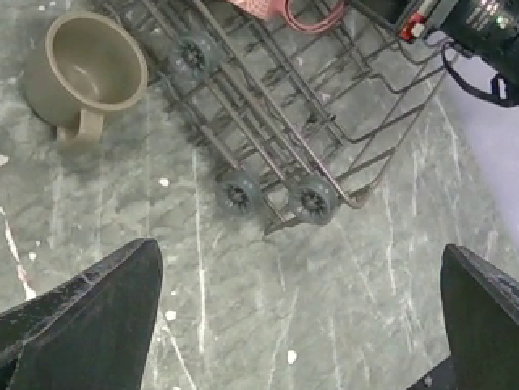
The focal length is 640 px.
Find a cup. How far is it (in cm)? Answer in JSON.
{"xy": [86, 75], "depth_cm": 42.1}
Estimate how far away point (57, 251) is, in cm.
37.6
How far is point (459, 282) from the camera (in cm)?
13.5
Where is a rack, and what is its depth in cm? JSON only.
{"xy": [304, 105], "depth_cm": 59.5}
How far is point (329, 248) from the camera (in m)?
0.547
